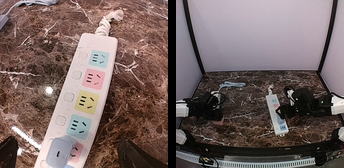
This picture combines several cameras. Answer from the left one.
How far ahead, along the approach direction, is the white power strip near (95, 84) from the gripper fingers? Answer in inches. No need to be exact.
5
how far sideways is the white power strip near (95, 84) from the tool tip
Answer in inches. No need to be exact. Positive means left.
-2
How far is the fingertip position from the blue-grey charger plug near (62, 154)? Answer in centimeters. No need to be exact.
5
